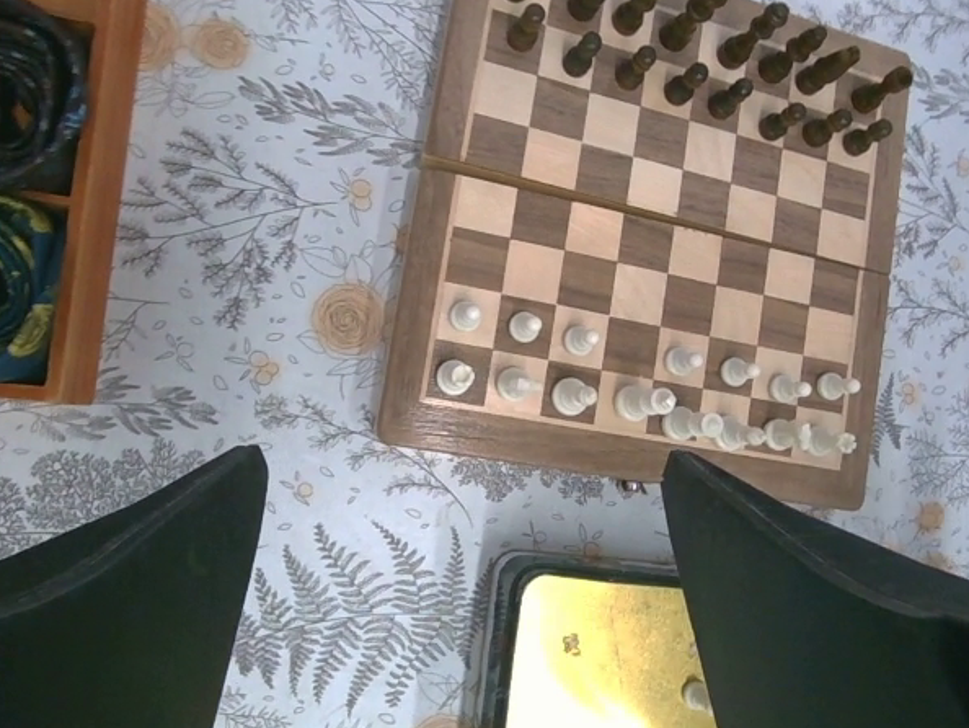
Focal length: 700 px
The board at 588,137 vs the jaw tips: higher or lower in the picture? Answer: Higher.
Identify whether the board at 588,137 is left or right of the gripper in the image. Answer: Right.
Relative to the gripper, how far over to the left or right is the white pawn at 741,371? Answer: 5.8 inches right.
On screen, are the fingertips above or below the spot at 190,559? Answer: Above.
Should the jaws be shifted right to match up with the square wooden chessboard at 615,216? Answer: Yep.
